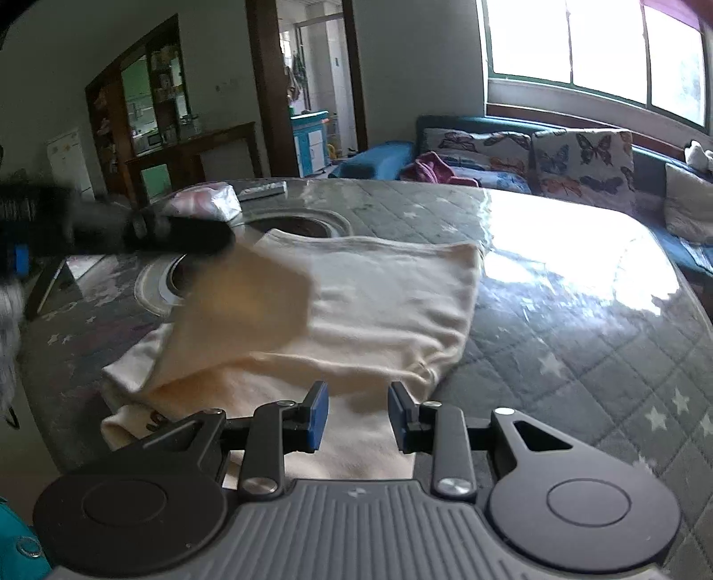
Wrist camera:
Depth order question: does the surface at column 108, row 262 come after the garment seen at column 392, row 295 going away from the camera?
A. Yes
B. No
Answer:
A.
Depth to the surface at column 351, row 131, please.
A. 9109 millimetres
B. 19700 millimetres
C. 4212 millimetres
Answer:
C.
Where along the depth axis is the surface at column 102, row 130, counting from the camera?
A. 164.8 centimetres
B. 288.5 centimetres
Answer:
B.
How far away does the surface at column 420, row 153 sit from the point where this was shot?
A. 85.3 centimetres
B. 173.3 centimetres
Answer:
B.
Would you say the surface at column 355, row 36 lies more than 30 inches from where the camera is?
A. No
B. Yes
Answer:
B.
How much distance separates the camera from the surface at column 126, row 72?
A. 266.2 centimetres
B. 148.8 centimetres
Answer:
A.
